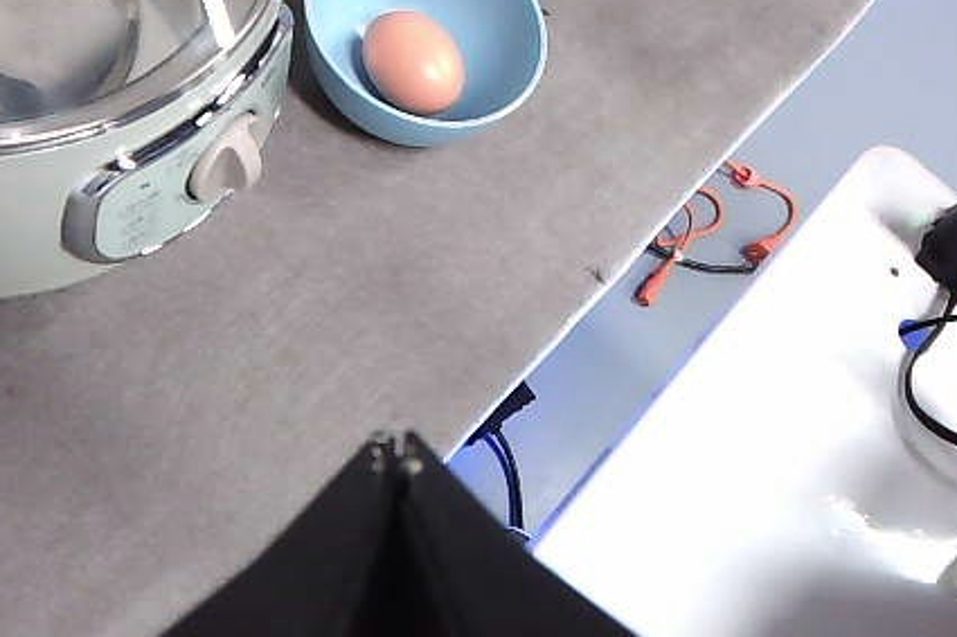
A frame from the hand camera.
Question: Estimate the egg's real width, not how big it looks in the image. Give it in cm. Leave out the unit.
Answer: 4.7

Question: From the camera's point of view, which is nearer: the knob near (230, 167) or the egg?
Answer: knob

Question: Give me the width of the knob near (230, 167), please. Give it in cm. Leave out the unit.
Answer: 3.3

